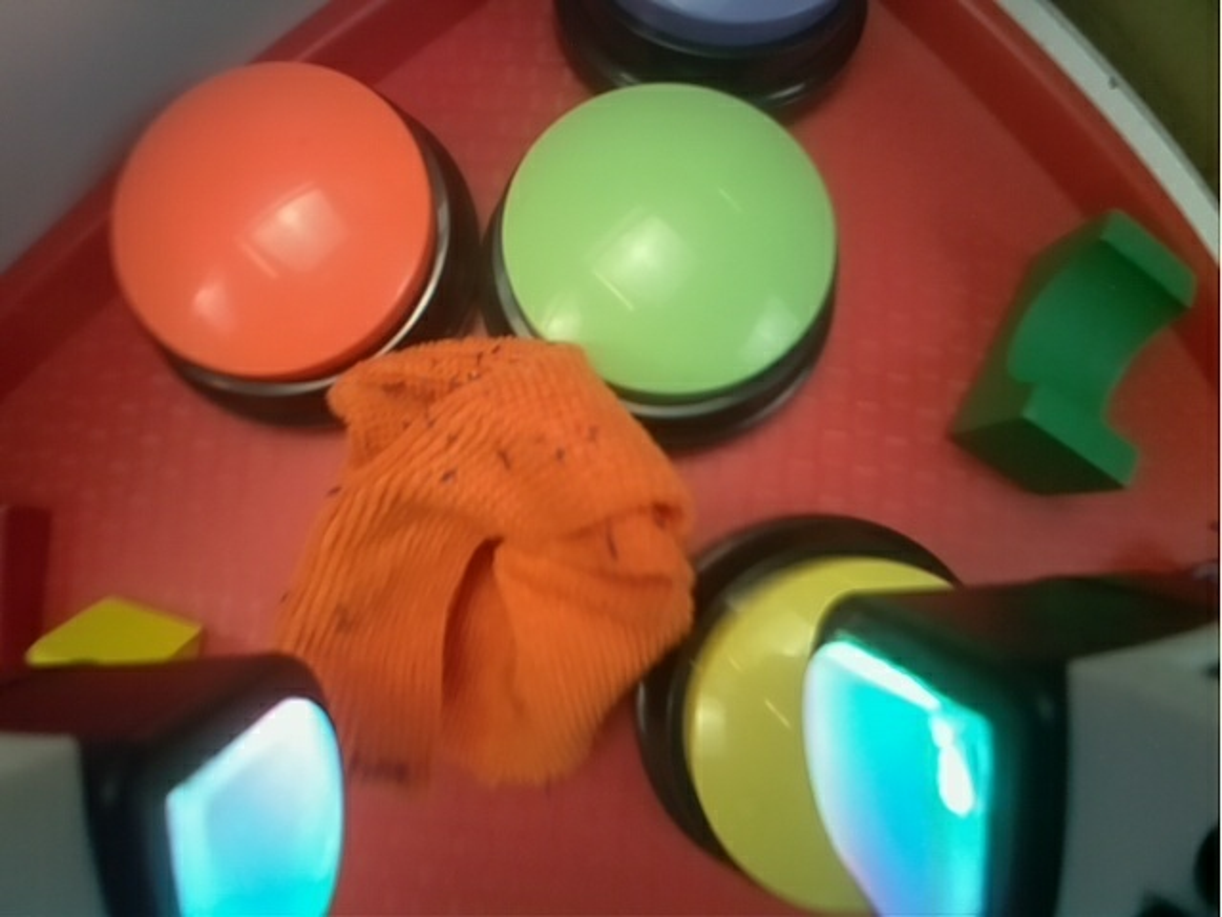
The width across the orange button seen at 273,199 works out to 7.5 centimeters.
From where the picture was taken, the yellow button seen at 776,734 is about 12.2 centimeters away.
The vector from the yellow button seen at 776,734 to the orange button seen at 273,199 has a length of 14.9 centimeters.
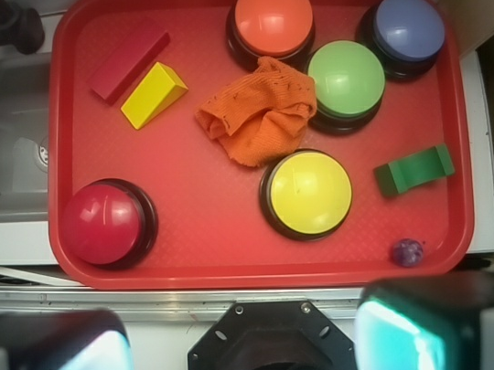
The width across the green arched block seen at 415,171 works out to 3.1 centimeters.
From where the picture was taken, the yellow wedge block seen at 154,94 is about 28.1 centimeters away.
The vector from the crumpled orange knitted cloth rag seen at 260,111 to the blue-violet domed button seen at 408,29 has a length of 15.9 centimeters.
